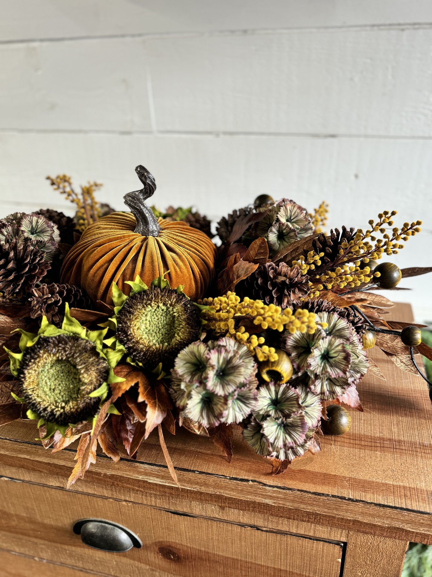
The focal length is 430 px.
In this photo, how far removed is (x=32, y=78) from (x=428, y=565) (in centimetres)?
130

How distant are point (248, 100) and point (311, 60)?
154 millimetres

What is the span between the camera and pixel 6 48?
1044 mm

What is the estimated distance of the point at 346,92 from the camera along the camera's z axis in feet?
3.04

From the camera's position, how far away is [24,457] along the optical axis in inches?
18.4

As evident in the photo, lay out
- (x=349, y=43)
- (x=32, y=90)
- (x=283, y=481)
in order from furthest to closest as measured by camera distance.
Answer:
(x=32, y=90) > (x=349, y=43) > (x=283, y=481)

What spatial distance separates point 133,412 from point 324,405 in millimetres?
193

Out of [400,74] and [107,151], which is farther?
[107,151]

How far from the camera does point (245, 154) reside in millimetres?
1051

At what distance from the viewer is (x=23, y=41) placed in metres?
1.03

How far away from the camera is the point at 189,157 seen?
42.9 inches

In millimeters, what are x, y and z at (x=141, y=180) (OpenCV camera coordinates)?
(-79, -116, 464)

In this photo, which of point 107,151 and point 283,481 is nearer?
point 283,481

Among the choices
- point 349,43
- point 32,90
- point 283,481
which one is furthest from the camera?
point 32,90

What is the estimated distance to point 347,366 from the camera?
1.24 feet

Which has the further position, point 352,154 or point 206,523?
point 352,154

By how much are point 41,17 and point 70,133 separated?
0.84ft

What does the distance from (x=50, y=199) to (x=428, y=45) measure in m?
1.02

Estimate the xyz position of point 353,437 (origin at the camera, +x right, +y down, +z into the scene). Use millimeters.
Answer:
(150, 161, 472)

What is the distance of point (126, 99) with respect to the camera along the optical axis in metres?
1.04

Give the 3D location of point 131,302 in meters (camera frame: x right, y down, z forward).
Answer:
(-0.08, 0.01, 0.41)

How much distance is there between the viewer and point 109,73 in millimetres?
1013

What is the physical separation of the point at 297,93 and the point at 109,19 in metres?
0.44
